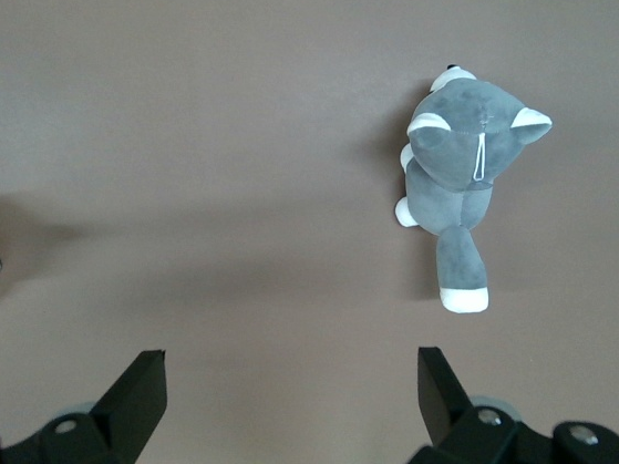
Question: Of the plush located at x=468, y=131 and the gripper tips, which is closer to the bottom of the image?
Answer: the gripper tips

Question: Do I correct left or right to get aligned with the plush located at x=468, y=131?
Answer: right

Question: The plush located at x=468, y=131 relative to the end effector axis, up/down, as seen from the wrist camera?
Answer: up 96 mm

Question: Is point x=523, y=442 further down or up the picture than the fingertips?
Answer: down

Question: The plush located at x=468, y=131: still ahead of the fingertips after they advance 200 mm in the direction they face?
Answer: yes

